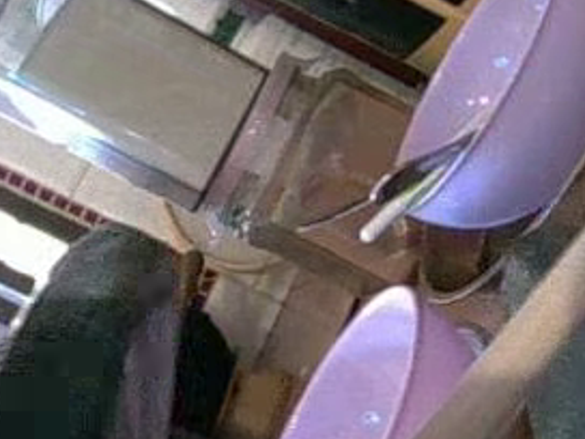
Question: So how far away from us is the spot at pixel (151,132) in this picture in centimeters?
Answer: Somewhere near 54.2 centimetres.

Question: How far off is the spot at pixel (435,136) from whoever took this picture in centimeters?
Answer: Around 45.8 centimetres.

Question: When you look at this picture and think about how far things are from the camera, which would you say is nearer, the spot at pixel (20,72) or the spot at pixel (525,125)?
Answer: The spot at pixel (525,125) is closest.

